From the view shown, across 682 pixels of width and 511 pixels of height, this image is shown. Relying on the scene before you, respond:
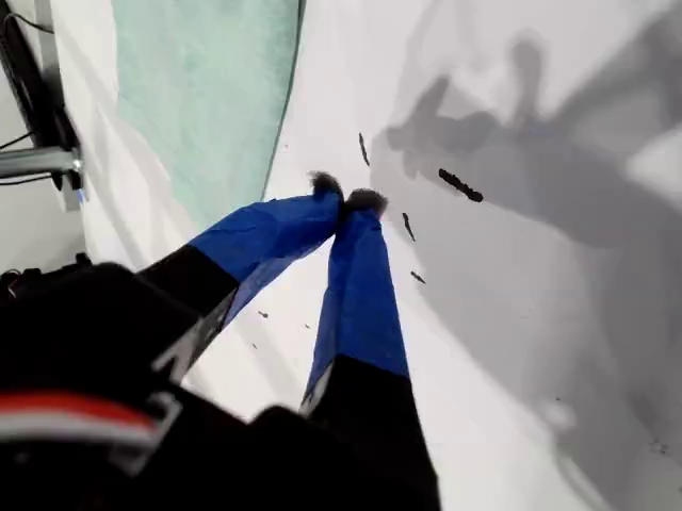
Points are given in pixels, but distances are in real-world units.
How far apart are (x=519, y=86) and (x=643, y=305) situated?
65 mm

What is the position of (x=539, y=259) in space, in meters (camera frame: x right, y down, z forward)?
(0.059, 0.001, 0.154)

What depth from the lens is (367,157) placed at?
8.05 inches

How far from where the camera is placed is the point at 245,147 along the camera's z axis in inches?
11.26

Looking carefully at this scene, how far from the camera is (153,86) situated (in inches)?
14.80

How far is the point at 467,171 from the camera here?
0.544ft

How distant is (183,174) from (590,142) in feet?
0.999

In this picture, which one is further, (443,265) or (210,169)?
(210,169)

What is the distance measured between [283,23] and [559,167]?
13.7 centimetres

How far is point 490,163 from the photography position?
0.158 metres

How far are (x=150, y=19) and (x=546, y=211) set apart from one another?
0.299 meters

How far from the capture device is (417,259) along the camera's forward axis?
198mm

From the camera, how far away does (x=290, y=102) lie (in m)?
0.240

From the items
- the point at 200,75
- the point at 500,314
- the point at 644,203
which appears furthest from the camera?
the point at 200,75

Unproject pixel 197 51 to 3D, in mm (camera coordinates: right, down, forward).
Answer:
(-79, -115, 297)

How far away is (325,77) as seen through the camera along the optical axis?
0.213 metres

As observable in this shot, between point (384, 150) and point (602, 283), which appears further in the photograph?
point (384, 150)

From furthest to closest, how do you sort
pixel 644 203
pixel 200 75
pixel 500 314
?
pixel 200 75 → pixel 500 314 → pixel 644 203

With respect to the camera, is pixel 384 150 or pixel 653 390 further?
pixel 384 150

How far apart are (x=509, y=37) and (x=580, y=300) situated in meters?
0.075

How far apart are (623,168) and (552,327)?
52 mm

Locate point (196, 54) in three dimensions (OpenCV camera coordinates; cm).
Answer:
(-8.0, -11.5, 30.0)

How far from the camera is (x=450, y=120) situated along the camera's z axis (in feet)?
0.543
